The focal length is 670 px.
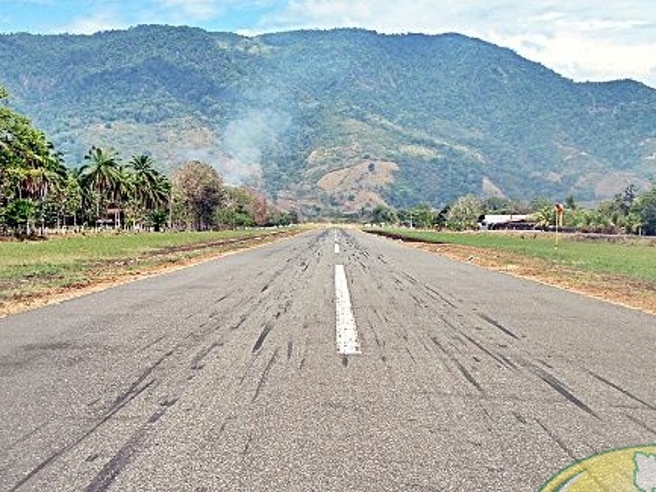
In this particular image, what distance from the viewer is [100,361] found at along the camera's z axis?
7.26 m

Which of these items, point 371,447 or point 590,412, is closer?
point 371,447

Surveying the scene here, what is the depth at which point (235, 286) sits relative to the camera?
15739mm

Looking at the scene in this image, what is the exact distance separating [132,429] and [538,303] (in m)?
10.1

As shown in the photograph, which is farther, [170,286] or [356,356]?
[170,286]

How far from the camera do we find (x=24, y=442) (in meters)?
4.53

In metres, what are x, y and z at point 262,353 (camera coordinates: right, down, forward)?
(-0.75, 1.23, 7.67)

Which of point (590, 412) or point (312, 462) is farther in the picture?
point (590, 412)

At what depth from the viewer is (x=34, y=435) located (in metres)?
4.69

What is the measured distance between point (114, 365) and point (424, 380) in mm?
3218

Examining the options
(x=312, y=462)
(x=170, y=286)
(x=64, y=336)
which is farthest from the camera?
(x=170, y=286)

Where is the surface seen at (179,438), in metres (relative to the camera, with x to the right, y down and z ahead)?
(-1.03, 1.33, 4.62)

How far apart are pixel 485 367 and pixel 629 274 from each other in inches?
807

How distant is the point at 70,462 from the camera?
13.6ft

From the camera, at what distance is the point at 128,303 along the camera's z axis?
1278 centimetres

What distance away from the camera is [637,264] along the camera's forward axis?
107ft

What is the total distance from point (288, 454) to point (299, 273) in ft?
51.9

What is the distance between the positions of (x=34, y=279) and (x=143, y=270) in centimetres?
442

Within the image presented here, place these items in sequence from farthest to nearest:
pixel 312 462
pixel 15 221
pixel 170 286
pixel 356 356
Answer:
pixel 15 221, pixel 170 286, pixel 356 356, pixel 312 462

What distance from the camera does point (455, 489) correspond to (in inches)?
148

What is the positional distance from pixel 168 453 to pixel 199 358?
10.1 feet

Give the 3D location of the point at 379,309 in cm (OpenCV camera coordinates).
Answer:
(89, 111, 1170)

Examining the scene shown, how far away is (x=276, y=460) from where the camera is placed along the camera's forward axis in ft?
13.7
